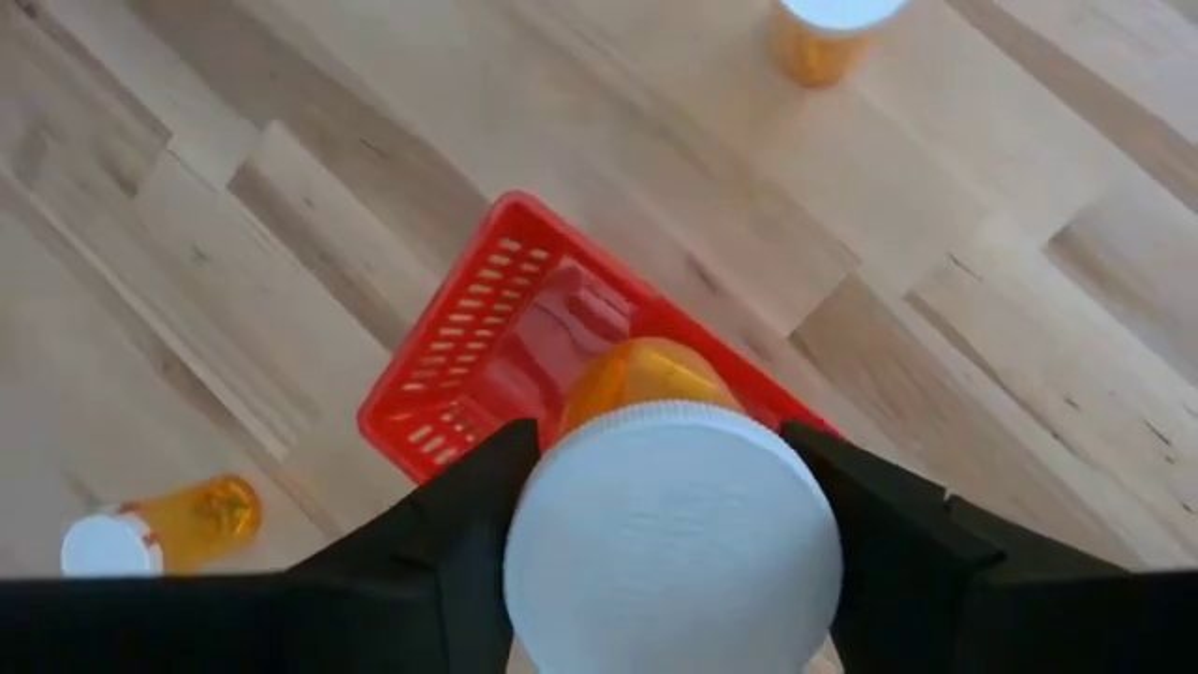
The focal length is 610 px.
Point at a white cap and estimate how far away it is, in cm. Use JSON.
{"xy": [671, 560], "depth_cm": 7.5}
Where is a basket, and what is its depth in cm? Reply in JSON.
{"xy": [538, 302], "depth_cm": 27.4}
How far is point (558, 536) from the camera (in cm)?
7.5
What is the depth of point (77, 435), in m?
0.338
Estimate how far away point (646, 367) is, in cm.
11.0
